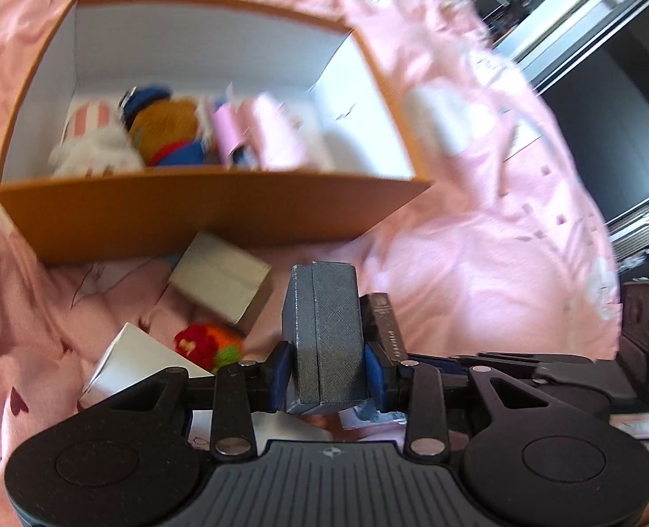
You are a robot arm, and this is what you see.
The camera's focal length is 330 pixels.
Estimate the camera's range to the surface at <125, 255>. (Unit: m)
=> Estimated at 0.214 m.
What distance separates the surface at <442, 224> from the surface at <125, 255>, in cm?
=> ~29.8 cm
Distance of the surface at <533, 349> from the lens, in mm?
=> Roughly 223 mm.
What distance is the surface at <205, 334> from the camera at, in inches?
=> Its depth is about 8.1 in.
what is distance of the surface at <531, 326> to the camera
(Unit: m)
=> It's roughly 0.232 m from the lens.
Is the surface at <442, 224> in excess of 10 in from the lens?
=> Yes
